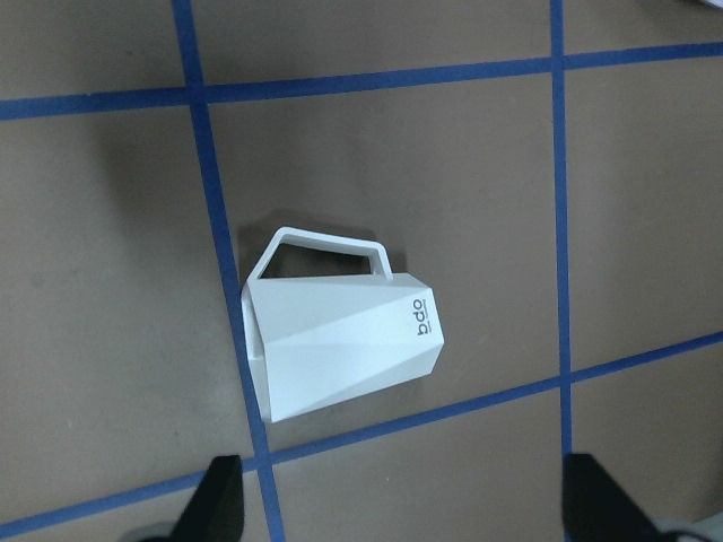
[request] Estimate how far from the lens point (23, 141) is.
[reply] 27.9 cm
[request] How far does point (275, 360) lie from the point of view of this shot?
[reply] 26.6 cm
[request] distance from camera to point (247, 155)?
[reply] 31.5 cm
[request] Checking: how far is point (552, 64) from my camera right now?
[reply] 36.2 cm
[request] Distance of point (35, 26) from the lens?
[reply] 27.1 cm
[request] How far does point (607, 265) lie from the point of view of this shot?
[reply] 41.1 cm
[request] Checking: how far is point (232, 84) from my camera right now?
[reply] 30.4 cm
